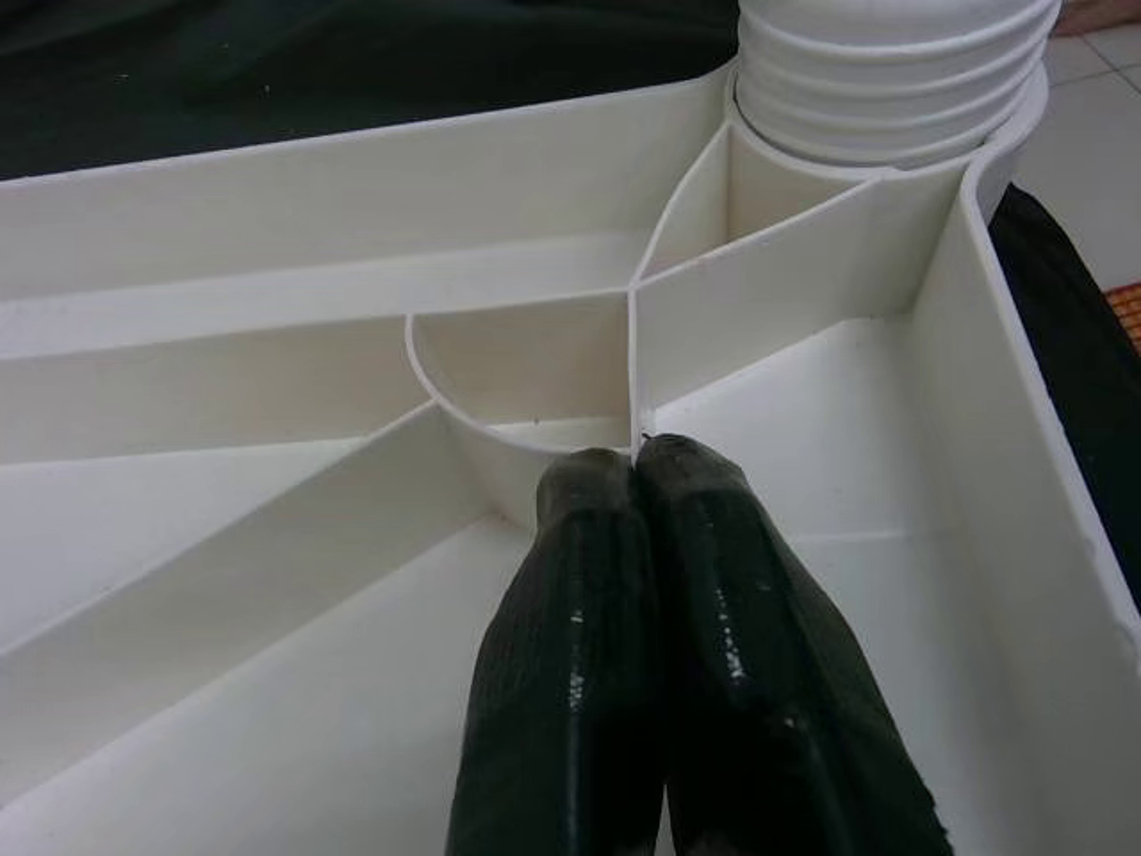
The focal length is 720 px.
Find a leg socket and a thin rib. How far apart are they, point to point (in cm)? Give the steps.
Leg socket: at (885, 81), depth ≈ 12.2 cm
Thin rib: at (635, 357), depth ≈ 14.3 cm
Offset in the image plane ≈ 6.1 cm
Depth offset = 14.3 − 12.2 = 2.1 cm
Distance = √(offset in the image plane² + depth offset²) = √(6.1² + 2.1²) = 6.5 cm
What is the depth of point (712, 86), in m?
0.17
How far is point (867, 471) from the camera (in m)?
0.14
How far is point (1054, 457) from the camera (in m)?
0.10
